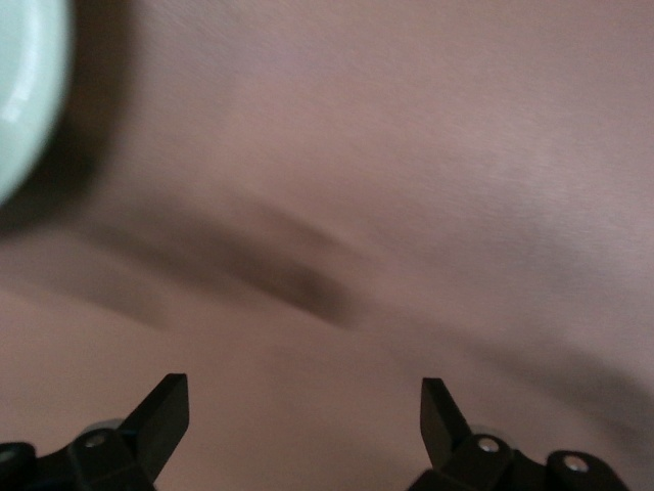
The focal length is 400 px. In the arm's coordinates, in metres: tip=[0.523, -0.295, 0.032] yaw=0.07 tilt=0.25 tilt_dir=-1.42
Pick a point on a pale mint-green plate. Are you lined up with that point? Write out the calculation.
Pale mint-green plate: at (35, 26)
Spot straight below the gripper: (307, 351)
Error right in the image ≈ -0.085 m
Error up in the image ≈ 0.142 m
Image right, in the arm's axes = (cos(yaw), sin(yaw)) = (cos(0.07), sin(0.07)) = (0.998, 0.070)
Image up, in the arm's axes = (-sin(yaw), cos(yaw)) = (-0.070, 0.998)
Move = error right × image right + error up × image up = -0.085 × (0.998, 0.070) + 0.142 × (-0.070, 0.998) = (-0.095, 0.136) m
New position = tip + move = (0.523, -0.295) + (-0.095, 0.136) = (0.428, -0.159) m
Distance to move = √((-0.095)² + 0.136²) = 0.166 m
Lined up (within 0.02 m)? 0.166 ≥ 0.02, so no
